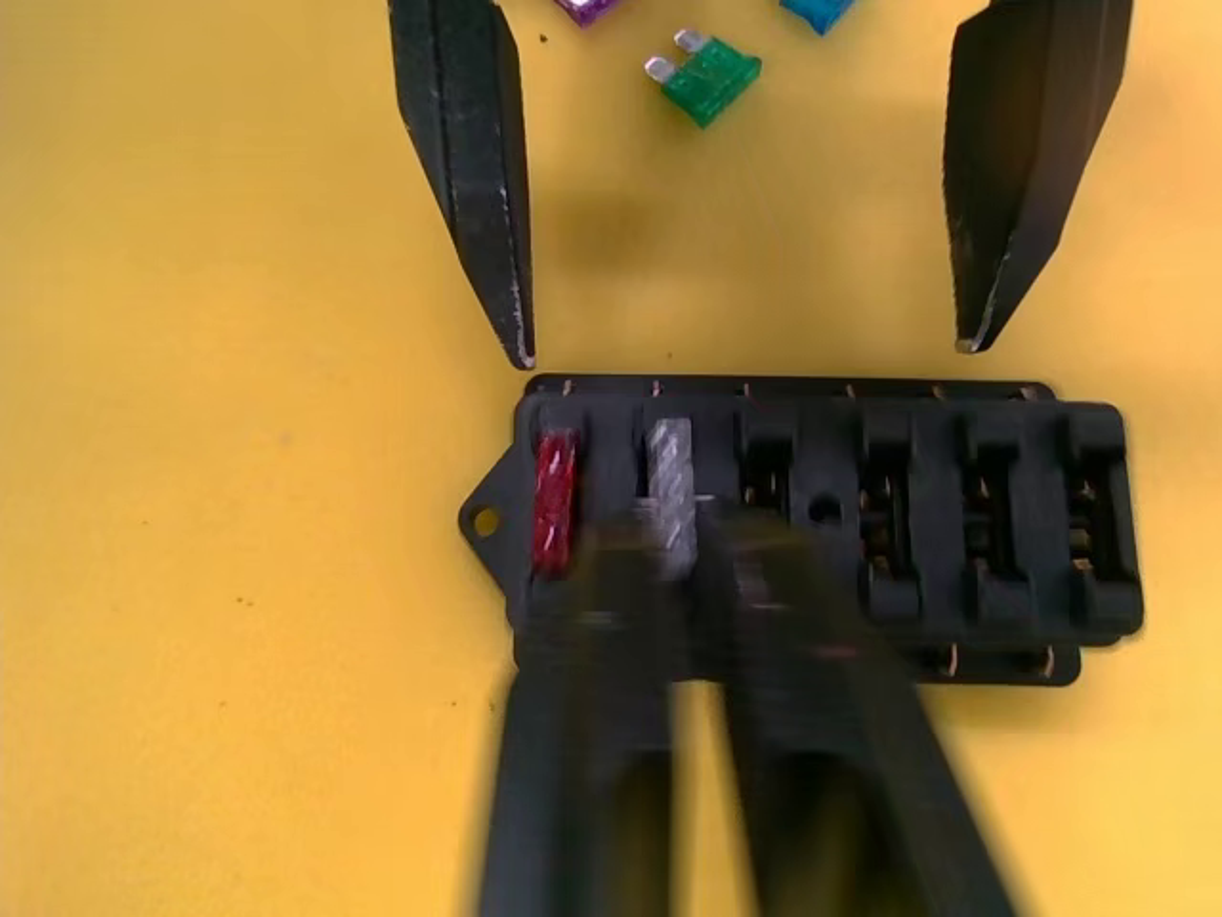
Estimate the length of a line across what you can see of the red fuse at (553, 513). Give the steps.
True size ≈ 2.0 cm
Edges: (550, 578), (559, 431)
Size in pixels = √((559 − 550)² + (578 − 431)²) = 147 px
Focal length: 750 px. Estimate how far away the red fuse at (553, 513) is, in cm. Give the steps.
Distance from the camera = focal length × true size / size in pixels = 750 × 2.0 / 147 = 10.2 cm
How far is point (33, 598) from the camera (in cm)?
12.2
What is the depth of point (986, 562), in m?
0.106
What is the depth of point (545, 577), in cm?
10.1
